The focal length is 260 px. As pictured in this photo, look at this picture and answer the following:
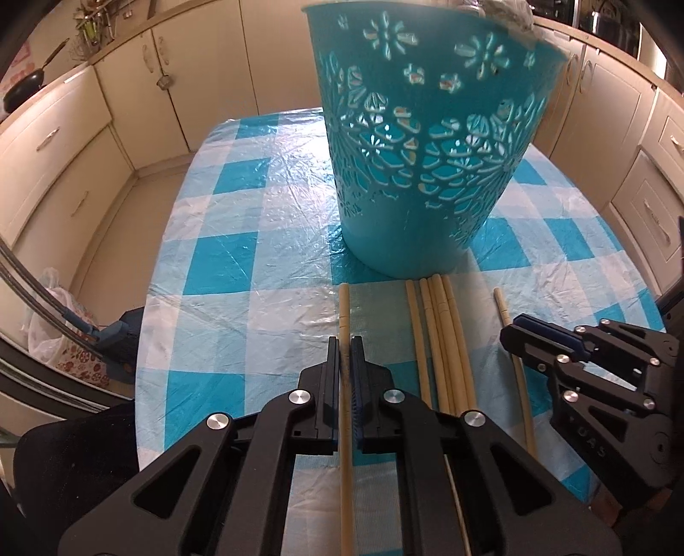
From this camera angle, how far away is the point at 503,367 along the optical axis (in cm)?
13.6

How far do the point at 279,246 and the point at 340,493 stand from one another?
16.8 centimetres

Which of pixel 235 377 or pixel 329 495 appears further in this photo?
pixel 235 377

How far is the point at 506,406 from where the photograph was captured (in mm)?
122

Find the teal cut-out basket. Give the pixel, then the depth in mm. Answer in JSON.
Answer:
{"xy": [428, 171], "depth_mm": 96}

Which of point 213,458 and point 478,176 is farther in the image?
point 478,176

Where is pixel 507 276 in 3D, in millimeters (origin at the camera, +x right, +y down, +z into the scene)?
(129, -1, 174)

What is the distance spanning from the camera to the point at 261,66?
27.79 inches

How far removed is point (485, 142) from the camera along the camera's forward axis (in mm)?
78

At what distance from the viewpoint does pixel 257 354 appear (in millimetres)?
147

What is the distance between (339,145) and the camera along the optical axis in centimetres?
11.6

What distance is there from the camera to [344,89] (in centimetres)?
8.4

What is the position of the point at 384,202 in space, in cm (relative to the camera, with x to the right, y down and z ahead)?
(2.1, -3.7, 12.2)

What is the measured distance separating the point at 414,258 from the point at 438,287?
0.03 metres

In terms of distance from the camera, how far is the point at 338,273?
0.18 metres

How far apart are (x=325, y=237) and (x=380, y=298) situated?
64 millimetres

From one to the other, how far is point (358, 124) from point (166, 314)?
17.4 centimetres

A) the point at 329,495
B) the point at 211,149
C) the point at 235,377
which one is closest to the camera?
the point at 329,495

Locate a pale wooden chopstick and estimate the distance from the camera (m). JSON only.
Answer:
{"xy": [344, 308], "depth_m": 0.164}
